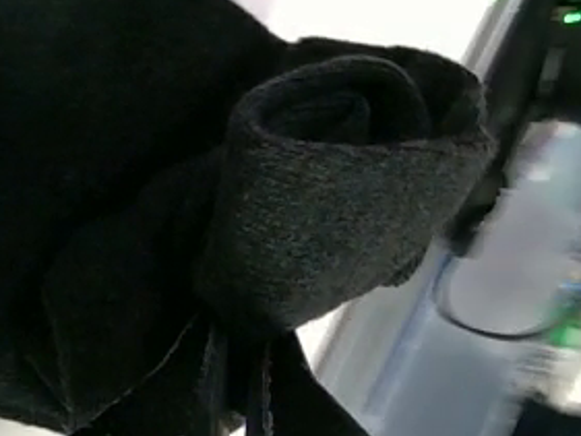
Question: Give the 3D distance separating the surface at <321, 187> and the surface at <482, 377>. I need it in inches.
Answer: Straight line: 20.7 in.

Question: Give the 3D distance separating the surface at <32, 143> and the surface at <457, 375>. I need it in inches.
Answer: Straight line: 17.1 in.

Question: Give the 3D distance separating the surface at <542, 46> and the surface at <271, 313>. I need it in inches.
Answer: Straight line: 9.9 in.

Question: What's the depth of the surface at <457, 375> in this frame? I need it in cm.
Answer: The surface at <457, 375> sits about 51.7 cm away.

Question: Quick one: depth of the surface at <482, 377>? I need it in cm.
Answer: I'd say 60.2 cm.

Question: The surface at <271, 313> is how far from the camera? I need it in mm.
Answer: It's about 122 mm away.

